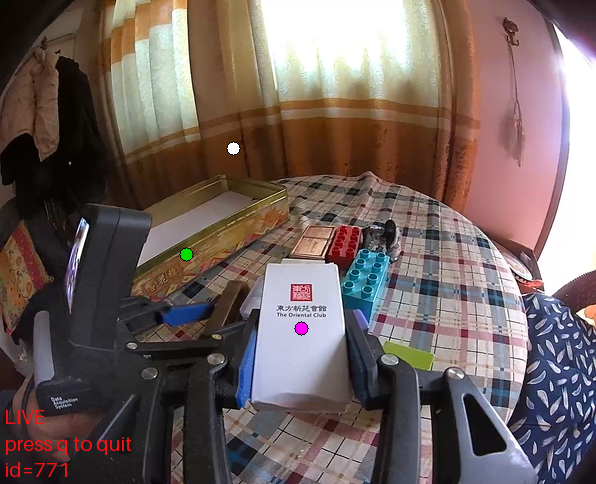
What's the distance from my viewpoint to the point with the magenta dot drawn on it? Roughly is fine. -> 4 in
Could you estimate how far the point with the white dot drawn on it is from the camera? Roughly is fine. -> 30 in
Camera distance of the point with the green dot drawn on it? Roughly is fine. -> 9 in
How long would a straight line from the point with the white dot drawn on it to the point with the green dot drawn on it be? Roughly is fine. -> 26 in
